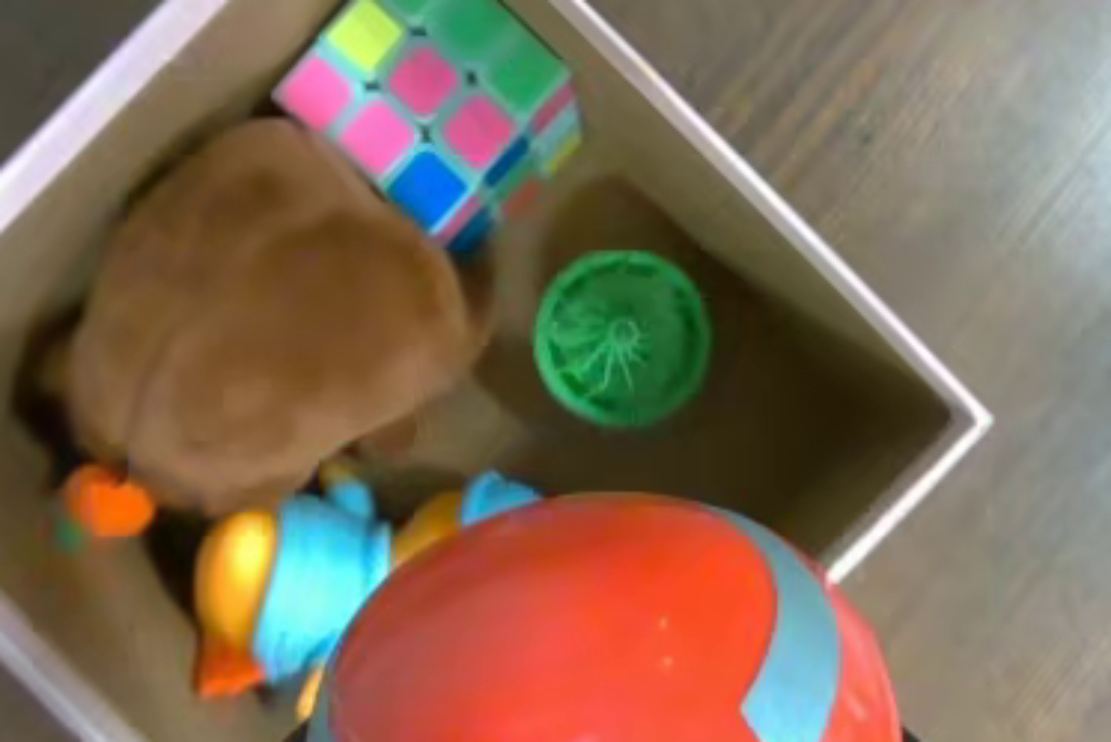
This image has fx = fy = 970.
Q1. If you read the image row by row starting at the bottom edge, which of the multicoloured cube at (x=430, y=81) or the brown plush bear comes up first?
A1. the brown plush bear

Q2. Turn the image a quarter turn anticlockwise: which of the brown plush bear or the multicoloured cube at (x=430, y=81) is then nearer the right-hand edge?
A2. the brown plush bear

